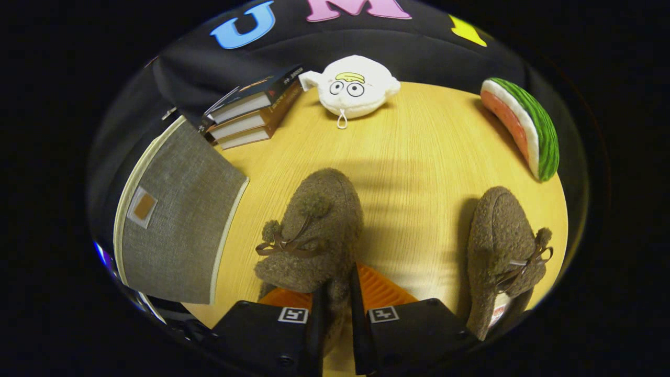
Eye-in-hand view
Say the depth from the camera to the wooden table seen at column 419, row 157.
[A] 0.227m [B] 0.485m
A
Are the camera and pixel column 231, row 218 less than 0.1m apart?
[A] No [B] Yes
A
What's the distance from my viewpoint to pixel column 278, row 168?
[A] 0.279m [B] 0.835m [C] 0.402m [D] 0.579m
A
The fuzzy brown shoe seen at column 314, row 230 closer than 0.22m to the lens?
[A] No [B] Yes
B
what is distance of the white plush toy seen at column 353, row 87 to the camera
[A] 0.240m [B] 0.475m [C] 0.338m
A
